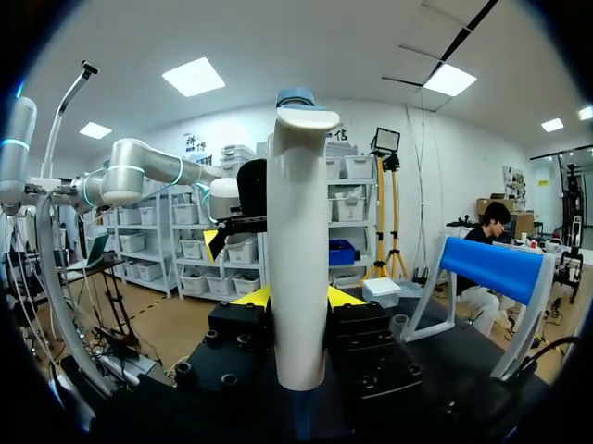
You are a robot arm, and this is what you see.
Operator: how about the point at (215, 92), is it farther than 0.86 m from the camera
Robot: Yep.
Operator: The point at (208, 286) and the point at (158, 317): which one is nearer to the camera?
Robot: The point at (158, 317) is in front.
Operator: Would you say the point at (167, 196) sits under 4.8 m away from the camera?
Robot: Yep.
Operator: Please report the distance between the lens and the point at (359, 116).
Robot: It's roughly 2.36 m from the lens.
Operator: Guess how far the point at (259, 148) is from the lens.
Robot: Approximately 1.89 m.
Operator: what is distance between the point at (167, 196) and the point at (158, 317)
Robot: approx 1.62 m
